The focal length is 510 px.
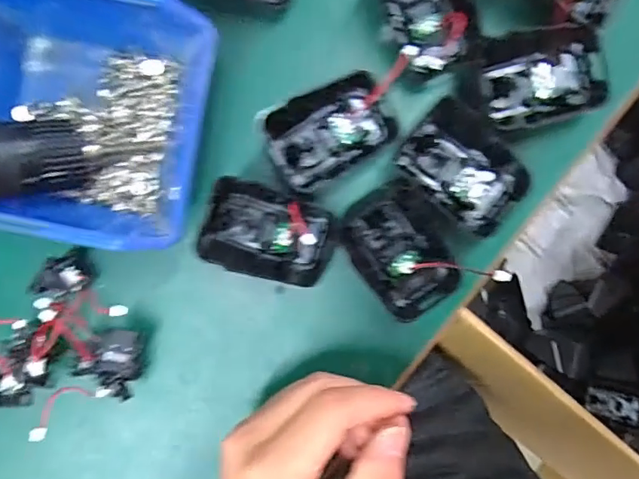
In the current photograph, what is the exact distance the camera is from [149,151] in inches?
10.75

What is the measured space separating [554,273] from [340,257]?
0.486 metres

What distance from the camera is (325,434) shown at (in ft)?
0.737

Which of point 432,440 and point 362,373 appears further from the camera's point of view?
point 432,440

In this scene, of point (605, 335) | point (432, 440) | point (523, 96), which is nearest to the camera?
point (523, 96)

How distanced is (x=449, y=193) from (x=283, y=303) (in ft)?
0.355

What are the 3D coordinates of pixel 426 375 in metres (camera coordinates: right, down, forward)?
(0.089, 0.114, 0.426)

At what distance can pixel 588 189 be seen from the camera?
646 mm

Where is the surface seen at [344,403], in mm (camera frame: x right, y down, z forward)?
(11, 74, 228)

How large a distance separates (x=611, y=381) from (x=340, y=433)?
487mm

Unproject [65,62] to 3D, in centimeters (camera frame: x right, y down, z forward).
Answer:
(-13.8, -9.6, 27.6)

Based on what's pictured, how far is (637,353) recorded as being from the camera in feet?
1.903

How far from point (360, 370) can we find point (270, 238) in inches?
3.54

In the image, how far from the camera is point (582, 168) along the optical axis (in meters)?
0.639

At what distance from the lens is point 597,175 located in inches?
25.22

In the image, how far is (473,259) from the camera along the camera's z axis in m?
0.280

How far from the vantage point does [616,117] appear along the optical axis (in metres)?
0.272

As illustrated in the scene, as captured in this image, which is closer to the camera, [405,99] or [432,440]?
[405,99]

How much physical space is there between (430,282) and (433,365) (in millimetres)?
190

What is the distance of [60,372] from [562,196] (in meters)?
0.596

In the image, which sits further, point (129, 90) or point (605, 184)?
point (605, 184)

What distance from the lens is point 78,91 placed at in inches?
10.81

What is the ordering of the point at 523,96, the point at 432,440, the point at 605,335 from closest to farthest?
1. the point at 523,96
2. the point at 432,440
3. the point at 605,335
